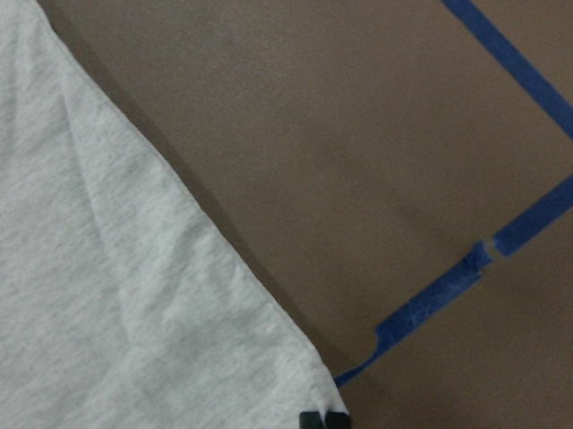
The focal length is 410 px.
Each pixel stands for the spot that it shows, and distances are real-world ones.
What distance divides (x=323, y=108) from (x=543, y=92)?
9.5 cm

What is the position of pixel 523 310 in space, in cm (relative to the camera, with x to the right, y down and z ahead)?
(9.4, 3.9, 16.5)

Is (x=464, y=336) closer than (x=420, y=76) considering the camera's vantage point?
Yes

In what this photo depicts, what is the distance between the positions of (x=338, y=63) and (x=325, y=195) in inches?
2.44

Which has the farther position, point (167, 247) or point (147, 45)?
point (147, 45)

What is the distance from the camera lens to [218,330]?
0.169m

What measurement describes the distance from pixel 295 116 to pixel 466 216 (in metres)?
0.085

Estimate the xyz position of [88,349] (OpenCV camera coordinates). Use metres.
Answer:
(-0.083, 0.057, 0.173)

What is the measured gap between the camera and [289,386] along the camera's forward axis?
0.161 metres

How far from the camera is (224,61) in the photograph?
0.636 ft

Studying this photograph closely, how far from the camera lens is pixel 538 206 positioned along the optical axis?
171 millimetres

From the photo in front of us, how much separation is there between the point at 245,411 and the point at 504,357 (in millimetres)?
104

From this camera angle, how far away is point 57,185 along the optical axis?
0.188 meters

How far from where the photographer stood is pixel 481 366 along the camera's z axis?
0.533 ft

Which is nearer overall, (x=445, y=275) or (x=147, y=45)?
(x=445, y=275)

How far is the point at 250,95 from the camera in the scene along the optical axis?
190 mm

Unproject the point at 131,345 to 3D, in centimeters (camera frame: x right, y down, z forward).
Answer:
(-6.5, 5.5, 17.2)

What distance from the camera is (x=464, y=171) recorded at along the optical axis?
0.176 m

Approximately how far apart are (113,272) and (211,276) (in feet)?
0.144

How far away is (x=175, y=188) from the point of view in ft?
0.594

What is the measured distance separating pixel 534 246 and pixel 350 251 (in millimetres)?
75
